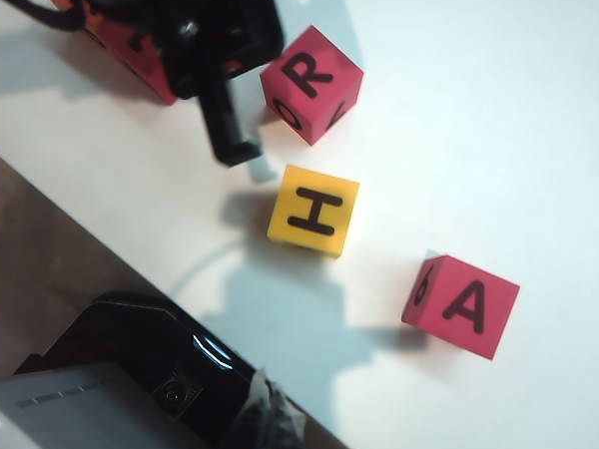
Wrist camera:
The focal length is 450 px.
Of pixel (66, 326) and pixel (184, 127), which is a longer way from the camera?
pixel (66, 326)

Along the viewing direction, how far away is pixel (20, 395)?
57.4 cm

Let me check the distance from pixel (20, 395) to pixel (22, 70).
41.6 cm

